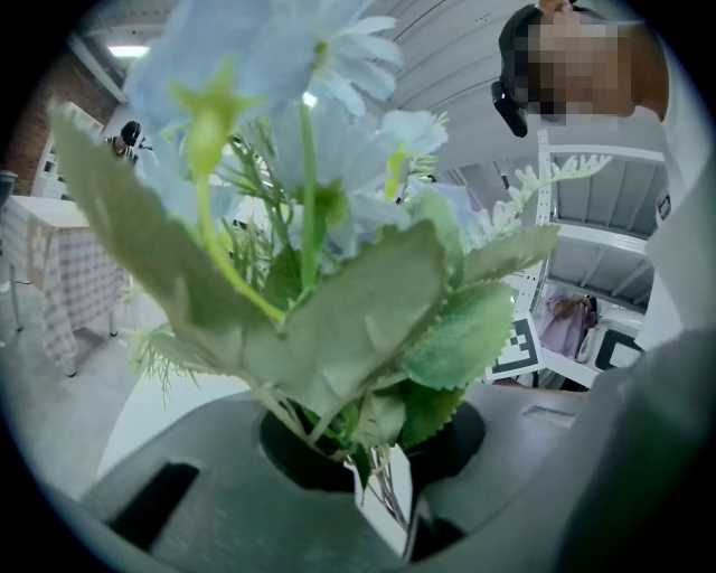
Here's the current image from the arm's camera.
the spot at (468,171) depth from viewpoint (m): 3.80
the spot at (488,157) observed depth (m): 1.31
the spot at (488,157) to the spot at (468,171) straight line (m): 3.52
